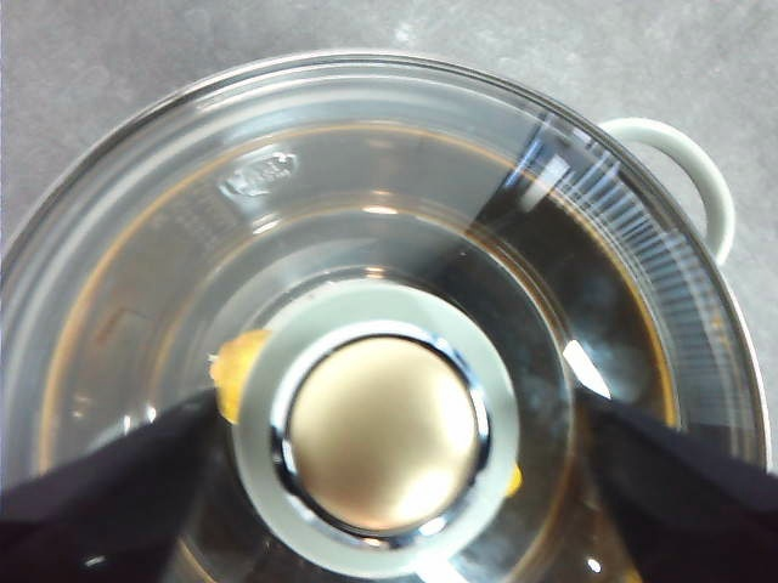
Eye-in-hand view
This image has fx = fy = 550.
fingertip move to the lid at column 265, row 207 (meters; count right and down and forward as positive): [-0.05, -0.03, 0.08]
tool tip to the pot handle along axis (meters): 0.11
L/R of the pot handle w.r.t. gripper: right
